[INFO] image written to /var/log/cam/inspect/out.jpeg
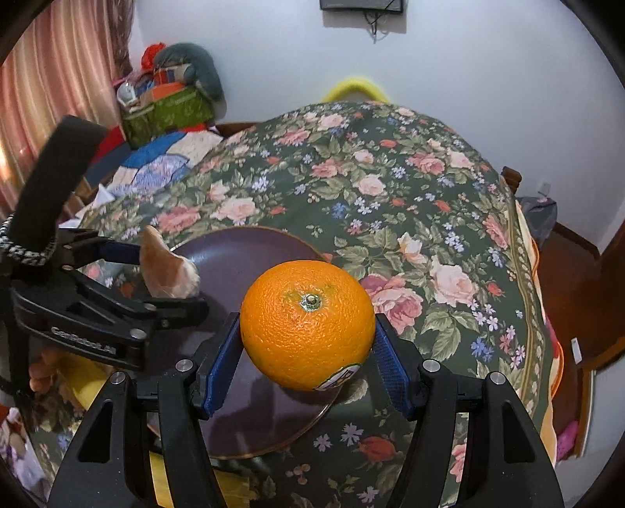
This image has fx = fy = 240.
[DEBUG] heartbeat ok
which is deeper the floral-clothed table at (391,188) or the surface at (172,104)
the surface at (172,104)
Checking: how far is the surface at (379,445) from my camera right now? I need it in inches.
4.6 inches
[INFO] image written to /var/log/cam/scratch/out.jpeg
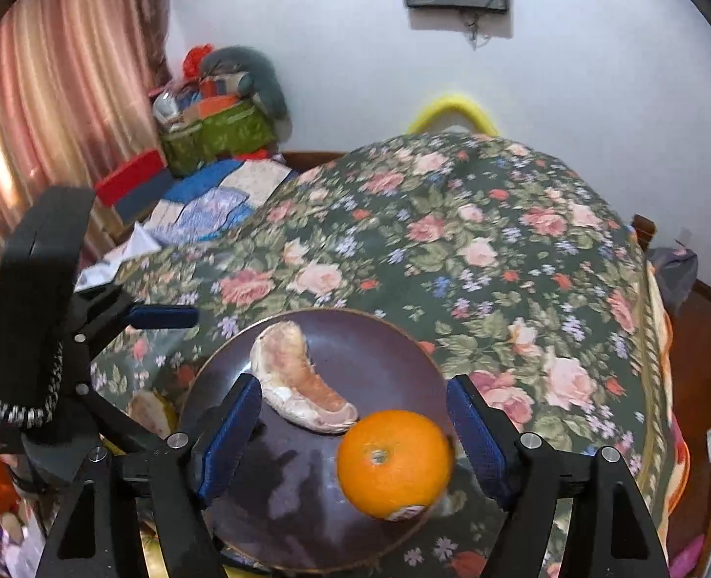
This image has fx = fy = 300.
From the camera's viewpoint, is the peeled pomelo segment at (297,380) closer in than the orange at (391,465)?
no
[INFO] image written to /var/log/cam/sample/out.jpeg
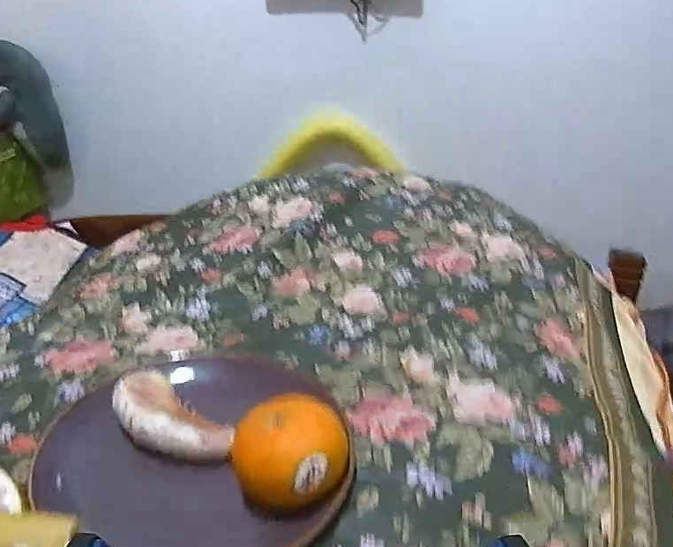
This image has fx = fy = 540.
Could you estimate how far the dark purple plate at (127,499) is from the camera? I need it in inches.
10.9 inches
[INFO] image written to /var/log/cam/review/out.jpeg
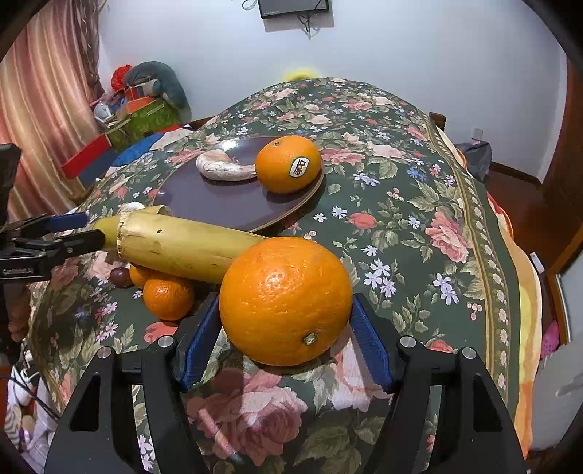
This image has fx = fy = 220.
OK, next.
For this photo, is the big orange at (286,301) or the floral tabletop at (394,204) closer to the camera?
the big orange
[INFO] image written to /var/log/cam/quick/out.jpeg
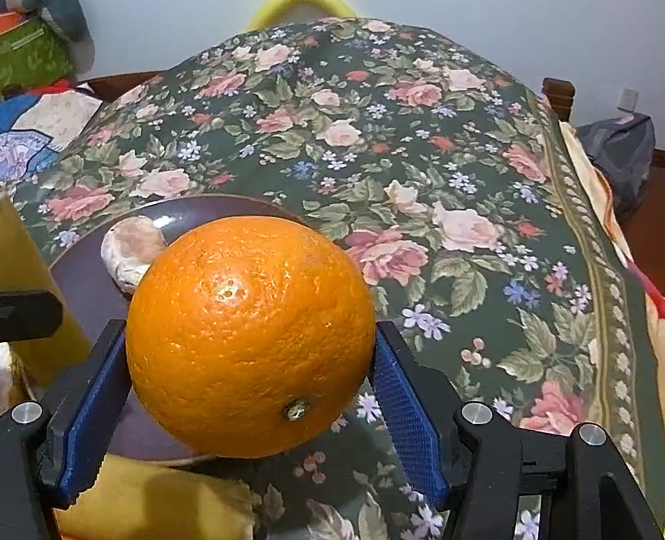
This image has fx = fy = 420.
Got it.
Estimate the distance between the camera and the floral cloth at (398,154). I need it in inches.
14.2 inches
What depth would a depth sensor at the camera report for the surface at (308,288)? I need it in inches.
3.9 inches
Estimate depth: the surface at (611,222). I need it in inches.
17.8 inches
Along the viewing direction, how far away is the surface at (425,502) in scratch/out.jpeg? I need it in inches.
4.6 inches
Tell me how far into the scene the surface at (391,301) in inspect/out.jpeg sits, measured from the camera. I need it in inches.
7.3 inches
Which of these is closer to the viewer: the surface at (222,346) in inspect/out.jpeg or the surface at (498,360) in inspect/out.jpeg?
the surface at (222,346) in inspect/out.jpeg
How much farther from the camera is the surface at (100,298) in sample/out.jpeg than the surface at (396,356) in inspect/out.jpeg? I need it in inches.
15.6 inches
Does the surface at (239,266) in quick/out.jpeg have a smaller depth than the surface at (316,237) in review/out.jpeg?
yes
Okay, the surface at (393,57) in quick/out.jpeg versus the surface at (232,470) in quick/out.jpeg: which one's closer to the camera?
the surface at (232,470) in quick/out.jpeg
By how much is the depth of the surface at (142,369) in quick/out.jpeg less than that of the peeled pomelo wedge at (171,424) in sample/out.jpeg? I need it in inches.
8.3 inches
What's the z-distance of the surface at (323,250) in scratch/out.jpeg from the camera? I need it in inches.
13.6 inches
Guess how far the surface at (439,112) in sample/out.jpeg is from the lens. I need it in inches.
56.5 inches
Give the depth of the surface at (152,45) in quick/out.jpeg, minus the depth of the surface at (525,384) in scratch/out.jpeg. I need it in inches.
44.8 inches
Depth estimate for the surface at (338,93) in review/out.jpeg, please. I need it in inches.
18.2 inches
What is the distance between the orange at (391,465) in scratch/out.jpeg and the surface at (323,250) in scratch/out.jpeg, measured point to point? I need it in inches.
10.3 inches
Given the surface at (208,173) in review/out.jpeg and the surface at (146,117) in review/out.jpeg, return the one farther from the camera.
the surface at (146,117) in review/out.jpeg
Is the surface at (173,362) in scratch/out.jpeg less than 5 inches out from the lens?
no
